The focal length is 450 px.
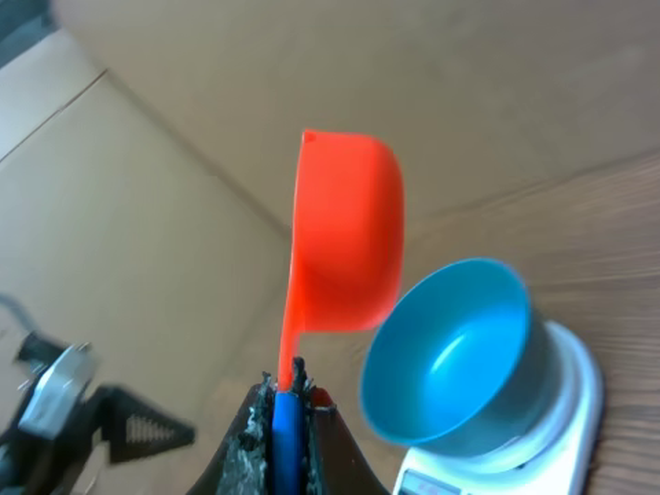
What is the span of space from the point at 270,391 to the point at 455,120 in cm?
53.3

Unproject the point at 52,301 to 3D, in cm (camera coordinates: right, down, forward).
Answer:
(-56.2, 11.0, 86.8)

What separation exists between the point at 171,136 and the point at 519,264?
32.05 inches

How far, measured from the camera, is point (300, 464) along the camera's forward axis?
0.069m

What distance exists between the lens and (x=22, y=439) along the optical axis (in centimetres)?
28.2

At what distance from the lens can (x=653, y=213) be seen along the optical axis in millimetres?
418

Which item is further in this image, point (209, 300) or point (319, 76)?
point (209, 300)

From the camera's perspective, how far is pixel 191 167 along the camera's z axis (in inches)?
40.37

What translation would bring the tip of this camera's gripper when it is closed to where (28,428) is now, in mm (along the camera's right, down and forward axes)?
(-180, 77, 168)

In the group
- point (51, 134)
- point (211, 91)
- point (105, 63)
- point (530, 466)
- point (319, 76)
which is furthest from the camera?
point (51, 134)

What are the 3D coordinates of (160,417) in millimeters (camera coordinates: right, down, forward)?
(-136, 136, 349)

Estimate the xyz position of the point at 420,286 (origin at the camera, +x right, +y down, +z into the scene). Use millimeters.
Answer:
(85, 37, 432)

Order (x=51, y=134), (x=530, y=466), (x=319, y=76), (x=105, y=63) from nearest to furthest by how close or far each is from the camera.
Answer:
(x=530, y=466) < (x=319, y=76) < (x=105, y=63) < (x=51, y=134)

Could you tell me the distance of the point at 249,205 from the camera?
1.080 metres

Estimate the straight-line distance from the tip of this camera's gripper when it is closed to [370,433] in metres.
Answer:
0.457

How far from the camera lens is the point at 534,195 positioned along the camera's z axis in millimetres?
567

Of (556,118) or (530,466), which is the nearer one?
(530,466)

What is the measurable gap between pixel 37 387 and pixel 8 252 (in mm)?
748

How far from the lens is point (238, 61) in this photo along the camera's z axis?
658 millimetres

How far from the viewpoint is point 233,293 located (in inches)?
41.32

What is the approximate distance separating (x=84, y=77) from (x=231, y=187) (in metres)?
0.404

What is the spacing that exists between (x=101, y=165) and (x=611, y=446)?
98.2 centimetres

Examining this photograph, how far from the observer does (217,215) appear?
3.422 ft

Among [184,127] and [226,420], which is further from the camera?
[184,127]

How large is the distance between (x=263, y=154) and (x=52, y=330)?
55.4cm

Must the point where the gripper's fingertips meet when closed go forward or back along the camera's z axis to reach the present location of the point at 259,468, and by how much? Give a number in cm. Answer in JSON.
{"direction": "back", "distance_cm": 3.4}

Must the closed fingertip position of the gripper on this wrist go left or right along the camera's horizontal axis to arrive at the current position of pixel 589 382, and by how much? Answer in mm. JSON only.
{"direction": "right", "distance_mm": 195}
